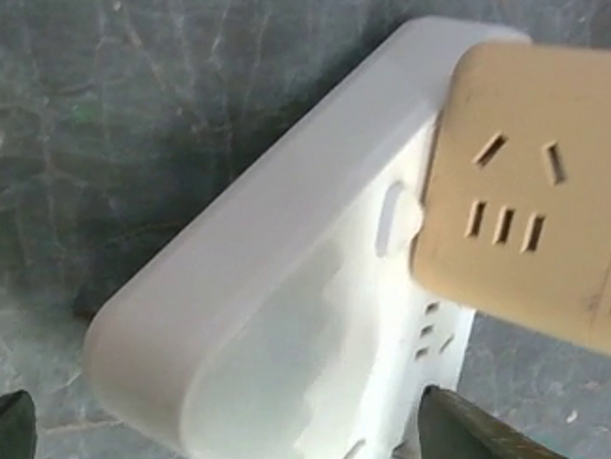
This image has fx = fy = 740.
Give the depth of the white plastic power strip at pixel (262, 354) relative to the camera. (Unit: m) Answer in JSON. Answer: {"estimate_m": 0.144}
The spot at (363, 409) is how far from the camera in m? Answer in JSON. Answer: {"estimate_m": 0.176}
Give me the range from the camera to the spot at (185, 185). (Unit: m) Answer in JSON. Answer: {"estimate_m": 0.176}
